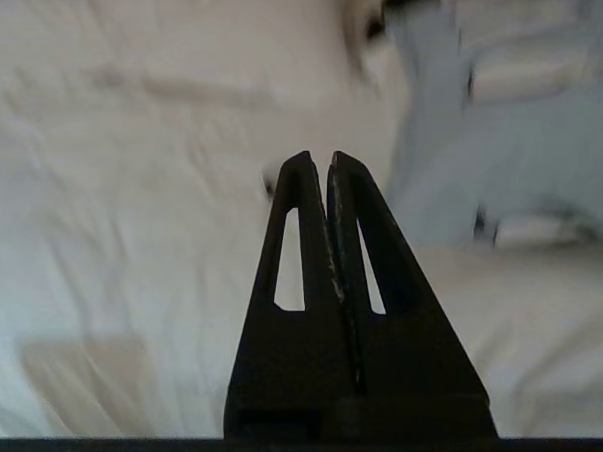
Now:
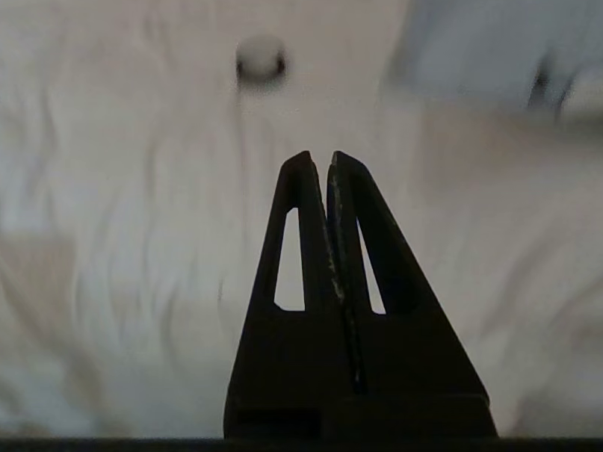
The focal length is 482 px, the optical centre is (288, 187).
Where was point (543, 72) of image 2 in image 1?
[480, 218]
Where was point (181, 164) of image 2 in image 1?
[225, 274]
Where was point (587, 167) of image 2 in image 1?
[529, 277]
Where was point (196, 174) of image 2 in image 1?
[237, 282]
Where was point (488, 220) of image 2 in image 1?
[460, 318]
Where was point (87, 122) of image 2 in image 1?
[149, 240]
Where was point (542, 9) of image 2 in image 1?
[476, 174]
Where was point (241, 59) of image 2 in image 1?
[268, 179]
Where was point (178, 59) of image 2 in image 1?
[218, 181]
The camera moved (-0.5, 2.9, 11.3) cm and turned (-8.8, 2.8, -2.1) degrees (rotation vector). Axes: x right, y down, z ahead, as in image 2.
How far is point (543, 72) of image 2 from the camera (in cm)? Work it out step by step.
In image 1: (480, 218)
Lens distortion: small
Without the rotation = (480, 218) rotated by (8.8, -2.8, 2.1) degrees = (453, 150)
Disparity in x = 453 - 543 = -90 px
Pixels from centre = 453 - 288 = 165 px
Depth = (focal length × move right - pixels from centre × move ahead) / disparity = (482 × (-0.5) - 165 × 11.3) / (-90) = (-241 - 1864.5) / (-90) = -2105.5 / (-90) = 23.4 cm
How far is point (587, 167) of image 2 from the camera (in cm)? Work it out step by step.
In image 1: (529, 277)
Lens distortion: small
Without the rotation = (529, 277) rotated by (8.8, -2.8, 2.1) degrees = (494, 209)
Disparity in x = 494 - 587 = -93 px
Pixels from centre = 494 - 288 = 206 px
Depth = (focal length × move right - pixels from centre × move ahead) / disparity = (482 × (-0.5) - 206 × 11.3) / (-93) = (-241 - 2327.8) / (-93) = -2568.8 / (-93) = 27.6 cm
